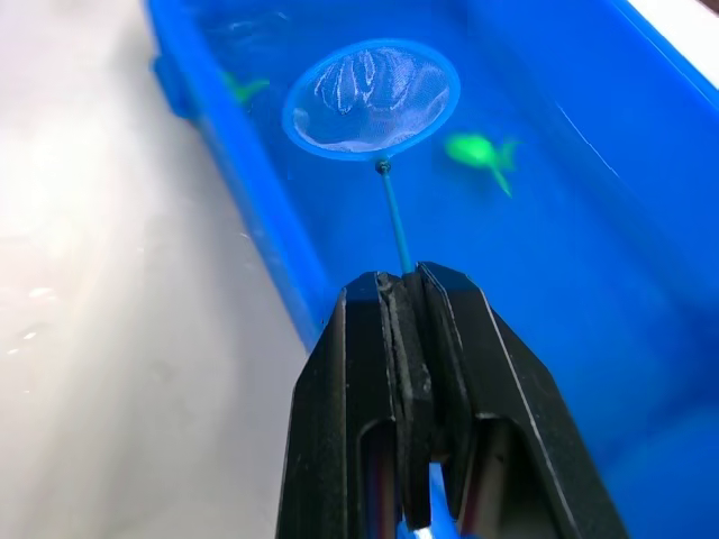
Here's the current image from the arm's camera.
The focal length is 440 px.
Depth estimate for pixel [116, 514], please. (in inches) -> 6.1 inches
what is distance of pixel [483, 344] to the camera
(in inches) -> 2.5 inches
What is the depth value of pixel [147, 457]? (in inches) -> 6.5 inches
Work out how far pixel [436, 339] is from the camera's viewpoint. (in inches) -> 2.7 inches
Of the two, pixel [44, 484] and pixel [182, 244], which is closest to the camera? -> pixel [44, 484]
how far between pixel [33, 334] and pixel [116, 514]
(in inches) -> 3.3 inches
